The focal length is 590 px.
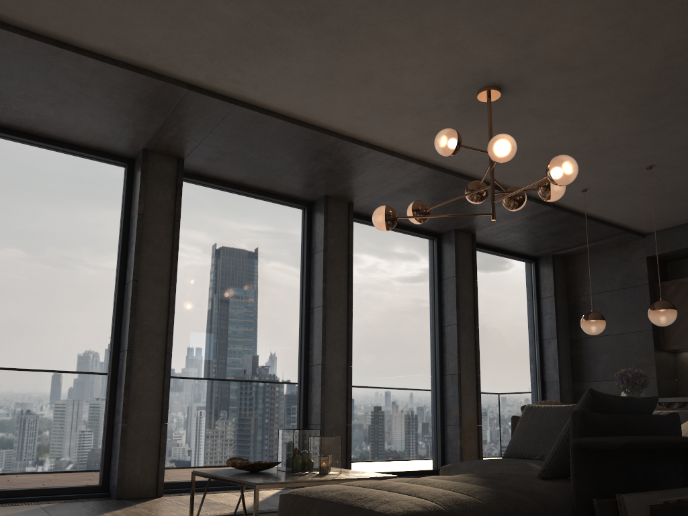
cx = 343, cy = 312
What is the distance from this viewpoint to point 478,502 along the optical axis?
2.17m

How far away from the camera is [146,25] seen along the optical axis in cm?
371

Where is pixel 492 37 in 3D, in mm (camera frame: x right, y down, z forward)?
(953, -1757, 3799)

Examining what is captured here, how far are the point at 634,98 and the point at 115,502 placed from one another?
5027 mm

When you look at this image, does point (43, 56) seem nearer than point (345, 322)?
Yes

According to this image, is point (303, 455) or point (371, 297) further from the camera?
point (371, 297)

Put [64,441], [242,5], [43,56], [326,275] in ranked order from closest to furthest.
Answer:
[242,5] → [43,56] → [64,441] → [326,275]

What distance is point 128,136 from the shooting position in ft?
16.6

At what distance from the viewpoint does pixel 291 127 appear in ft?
16.0

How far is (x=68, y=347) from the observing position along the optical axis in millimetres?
4983

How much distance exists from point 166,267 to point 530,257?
212 inches

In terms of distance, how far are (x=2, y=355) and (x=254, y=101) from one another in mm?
2821

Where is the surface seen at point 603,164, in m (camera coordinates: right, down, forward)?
(2.46, -1.40, 5.62)

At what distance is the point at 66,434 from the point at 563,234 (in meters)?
6.07

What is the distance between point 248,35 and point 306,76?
1.88 feet

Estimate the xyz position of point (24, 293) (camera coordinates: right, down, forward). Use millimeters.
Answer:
(-2614, -156, 4855)

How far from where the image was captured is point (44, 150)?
5.10m

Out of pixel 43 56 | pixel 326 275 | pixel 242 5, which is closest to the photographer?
pixel 242 5

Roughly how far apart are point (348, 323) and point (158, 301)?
2000mm

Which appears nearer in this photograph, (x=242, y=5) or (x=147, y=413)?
(x=242, y=5)

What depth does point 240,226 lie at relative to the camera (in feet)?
19.9

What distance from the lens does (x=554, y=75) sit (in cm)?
420

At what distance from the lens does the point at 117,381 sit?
5.11 meters
